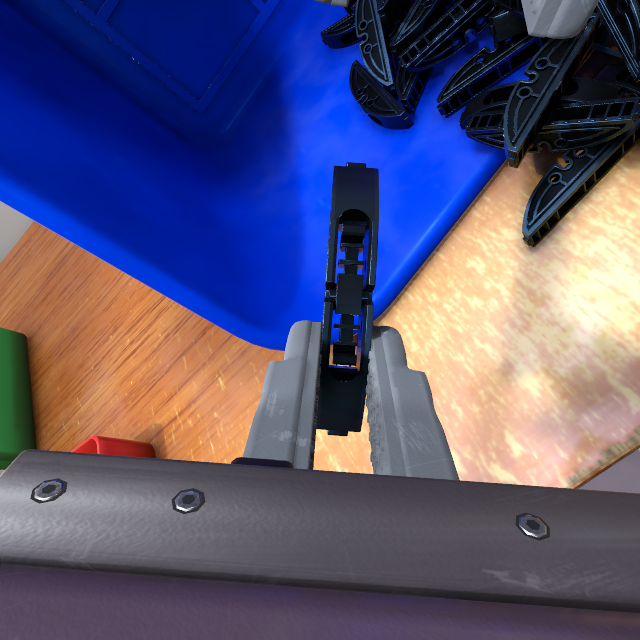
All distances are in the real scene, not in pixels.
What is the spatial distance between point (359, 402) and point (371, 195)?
0.228 ft

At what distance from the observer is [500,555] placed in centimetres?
6.3

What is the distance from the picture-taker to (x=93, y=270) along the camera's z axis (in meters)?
0.605

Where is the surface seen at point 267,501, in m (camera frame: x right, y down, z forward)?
(-0.008, 0.027, 0.069)

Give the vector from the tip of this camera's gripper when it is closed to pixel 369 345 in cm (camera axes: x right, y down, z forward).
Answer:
(0.7, -0.2, -1.5)

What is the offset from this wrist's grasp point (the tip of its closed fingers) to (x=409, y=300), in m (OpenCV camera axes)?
(0.055, -0.024, 0.165)

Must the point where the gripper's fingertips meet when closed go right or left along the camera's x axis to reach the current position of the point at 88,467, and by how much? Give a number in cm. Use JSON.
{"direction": "left", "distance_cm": 4.5}

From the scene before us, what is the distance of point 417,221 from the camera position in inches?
12.91

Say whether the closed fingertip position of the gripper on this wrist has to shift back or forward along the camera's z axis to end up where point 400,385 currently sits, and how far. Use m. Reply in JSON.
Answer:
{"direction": "back", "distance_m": 0.040}

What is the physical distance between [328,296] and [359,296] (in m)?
0.012

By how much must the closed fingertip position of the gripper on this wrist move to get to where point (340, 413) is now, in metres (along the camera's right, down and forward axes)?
(-0.001, 0.022, -0.006)

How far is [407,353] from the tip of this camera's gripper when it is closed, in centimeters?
16.2

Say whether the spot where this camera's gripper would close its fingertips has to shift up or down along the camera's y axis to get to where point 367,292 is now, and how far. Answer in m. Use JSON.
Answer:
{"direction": "up", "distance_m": 0.019}

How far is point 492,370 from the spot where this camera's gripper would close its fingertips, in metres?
0.154

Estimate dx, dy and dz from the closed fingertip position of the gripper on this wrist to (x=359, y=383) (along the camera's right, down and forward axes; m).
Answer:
(0.005, 0.011, -0.012)

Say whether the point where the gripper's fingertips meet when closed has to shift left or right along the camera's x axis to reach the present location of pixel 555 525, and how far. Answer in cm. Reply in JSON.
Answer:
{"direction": "right", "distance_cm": 2.6}

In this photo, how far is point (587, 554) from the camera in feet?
0.209

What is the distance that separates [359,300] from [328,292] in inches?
0.48

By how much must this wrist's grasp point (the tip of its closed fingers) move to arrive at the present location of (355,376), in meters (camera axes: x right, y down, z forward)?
(0.003, 0.008, -0.012)

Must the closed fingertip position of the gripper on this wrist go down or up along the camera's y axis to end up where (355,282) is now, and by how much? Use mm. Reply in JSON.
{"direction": "up", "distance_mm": 22}
